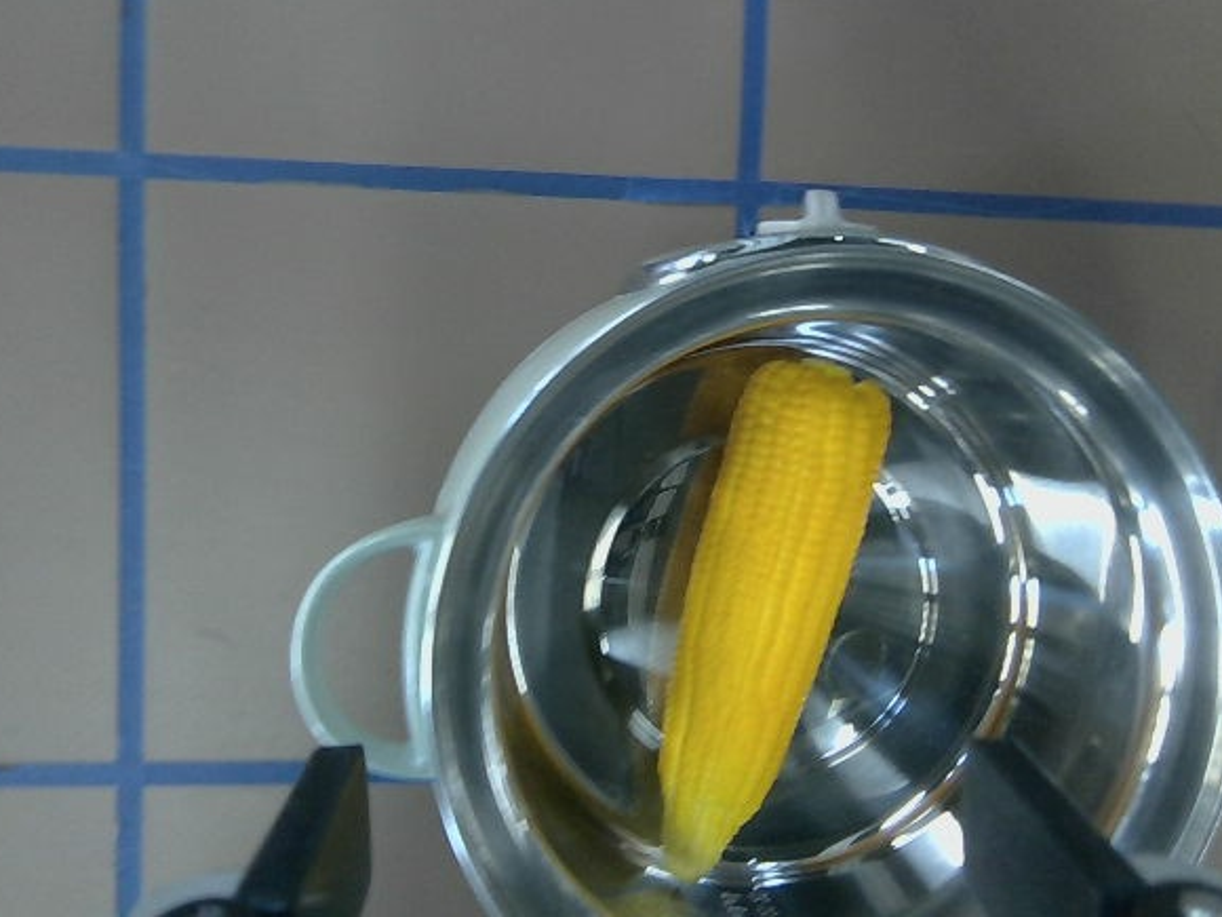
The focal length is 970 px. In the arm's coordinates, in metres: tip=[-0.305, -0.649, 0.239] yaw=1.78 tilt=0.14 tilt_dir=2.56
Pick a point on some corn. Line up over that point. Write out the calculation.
Corn: at (782, 525)
Going straight down, the gripper lands at: (563, 571)
Error right in the picture: about 0.066 m
Error up in the picture: about 0.021 m
Picture right, in the arm's axes = (cos(yaw), sin(yaw)) = (cos(1.78), sin(1.78)) = (-0.208, 0.978)
Picture up, in the arm's axes = (-sin(yaw), cos(yaw)) = (-0.978, -0.208)
Move = error right * picture right + error up * picture up = 0.066 * (-0.208, 0.978) + 0.021 * (-0.978, -0.208) = (-0.034, 0.060) m
Goal = tip + move = (-0.305, -0.649) + (-0.034, 0.060) = (-0.339, -0.589) m
Distance to move = sqrt((-0.034)^2 + 0.060^2) = 0.069 m
Already lined up (within 0.02 m)? 0.069 >= 0.02, so no
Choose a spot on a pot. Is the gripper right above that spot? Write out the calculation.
Pot: at (1046, 599)
Going straight down, the gripper lands at: (563, 571)
Error right in the picture: about 0.169 m
Error up in the picture: about -0.009 m
Picture right, in the arm's axes = (cos(yaw), sin(yaw)) = (cos(1.78), sin(1.78)) = (-0.208, 0.978)
Picture up, in the arm's axes = (-sin(yaw), cos(yaw)) = (-0.978, -0.208)
Move = error right * picture right + error up * picture up = 0.169 * (-0.208, 0.978) + (-0.009) * (-0.978, -0.208) = (-0.026, 0.167) m
Goal = tip + move = (-0.305, -0.649) + (-0.026, 0.167) = (-0.331, -0.482) m
Distance to move = sqrt((-0.026)^2 + 0.167^2) = 0.169 m
Lined up (within 0.02 m)? 0.169 >= 0.02, so no
